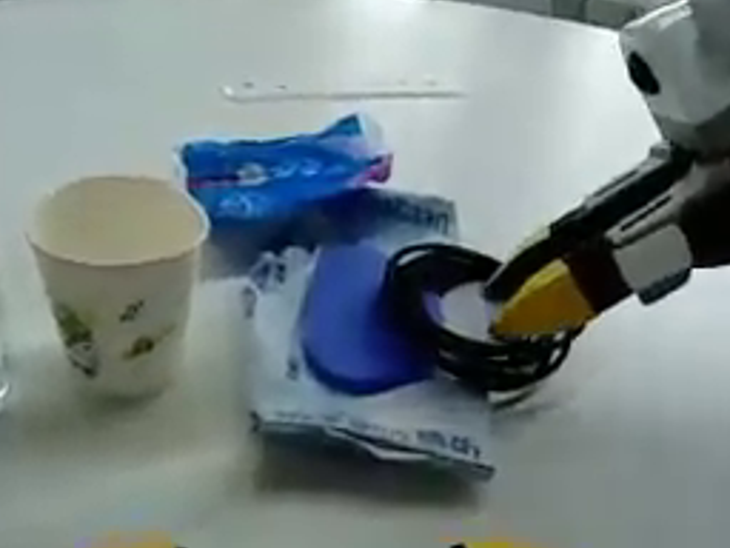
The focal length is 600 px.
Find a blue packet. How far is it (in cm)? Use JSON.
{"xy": [240, 178], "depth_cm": 36.6}
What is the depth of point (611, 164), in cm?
59.2
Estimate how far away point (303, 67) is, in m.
0.672
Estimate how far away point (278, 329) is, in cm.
29.5
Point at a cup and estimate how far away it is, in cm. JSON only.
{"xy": [115, 241], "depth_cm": 25.4}
